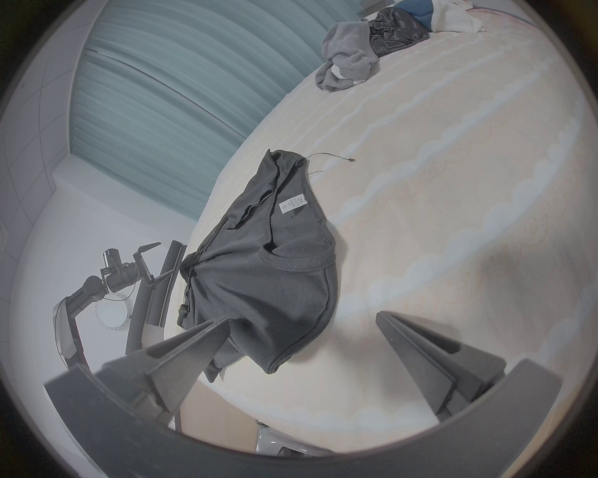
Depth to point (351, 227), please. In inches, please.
Around 5.0 inches

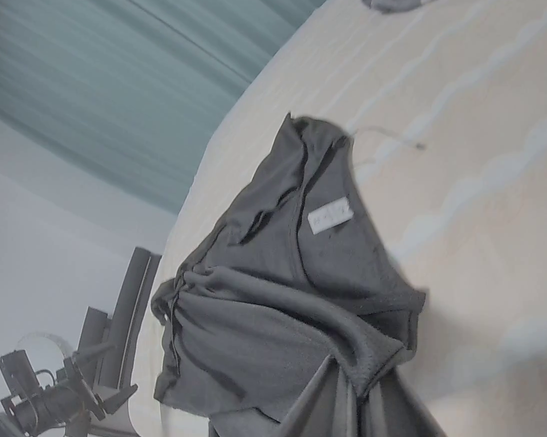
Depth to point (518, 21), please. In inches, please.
Around 4.0 inches

